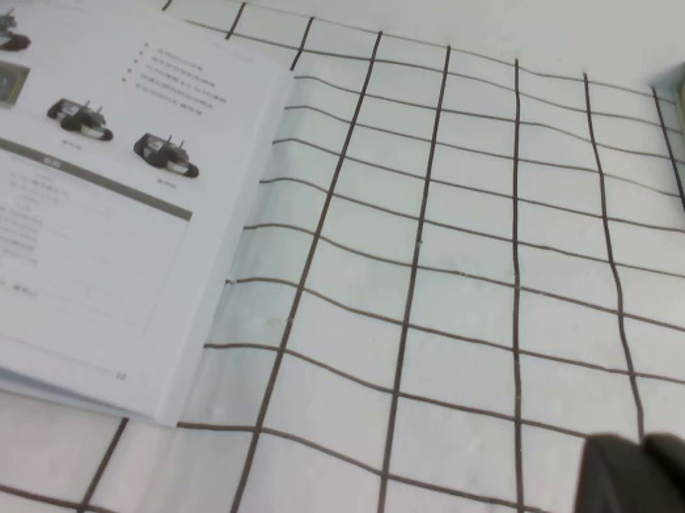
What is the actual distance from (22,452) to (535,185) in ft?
0.990

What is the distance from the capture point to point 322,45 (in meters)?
0.536

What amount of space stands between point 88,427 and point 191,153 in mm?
170

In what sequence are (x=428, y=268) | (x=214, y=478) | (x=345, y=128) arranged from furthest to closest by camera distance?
1. (x=345, y=128)
2. (x=428, y=268)
3. (x=214, y=478)

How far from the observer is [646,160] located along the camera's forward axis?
1.611 feet

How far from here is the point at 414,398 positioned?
0.309 metres

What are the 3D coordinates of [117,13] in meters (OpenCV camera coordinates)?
(-0.132, -0.142, 0.470)

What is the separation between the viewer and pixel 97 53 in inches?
17.01

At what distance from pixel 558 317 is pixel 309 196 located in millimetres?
134

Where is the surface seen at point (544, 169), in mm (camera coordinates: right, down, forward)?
(116, -50, 463)

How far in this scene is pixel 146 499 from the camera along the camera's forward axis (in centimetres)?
25.6

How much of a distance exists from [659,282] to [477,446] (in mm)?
156

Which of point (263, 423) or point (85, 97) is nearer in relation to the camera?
point (263, 423)

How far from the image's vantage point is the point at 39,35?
427 millimetres

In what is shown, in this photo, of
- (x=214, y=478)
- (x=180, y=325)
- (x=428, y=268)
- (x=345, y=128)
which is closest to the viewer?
(x=214, y=478)

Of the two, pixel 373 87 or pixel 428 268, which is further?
pixel 373 87

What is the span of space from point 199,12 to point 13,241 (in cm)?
28.4

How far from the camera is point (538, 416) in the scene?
1.030 ft

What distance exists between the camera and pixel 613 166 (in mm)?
478

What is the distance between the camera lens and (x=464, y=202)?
1.386 feet

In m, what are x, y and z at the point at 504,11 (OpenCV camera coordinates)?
(0.111, -0.168, 0.555)

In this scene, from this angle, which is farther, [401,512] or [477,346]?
[477,346]

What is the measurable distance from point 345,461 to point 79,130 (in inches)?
8.16
